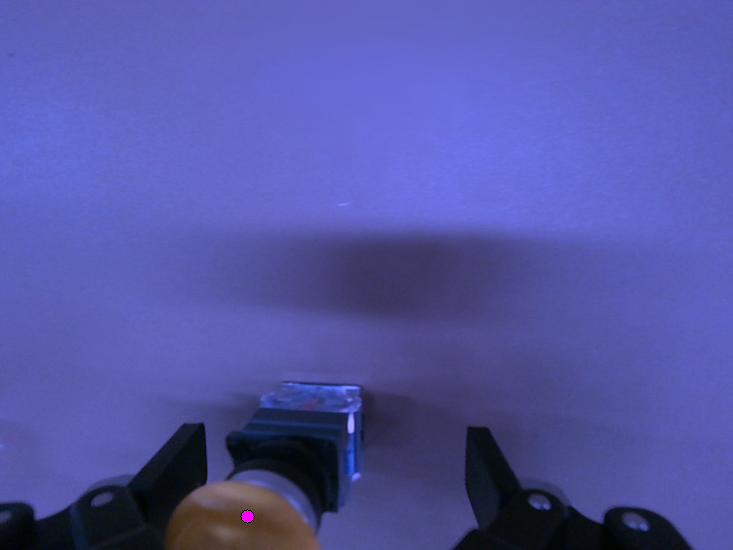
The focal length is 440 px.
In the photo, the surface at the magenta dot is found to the left of the gripper.
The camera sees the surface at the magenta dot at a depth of 3.9 in.
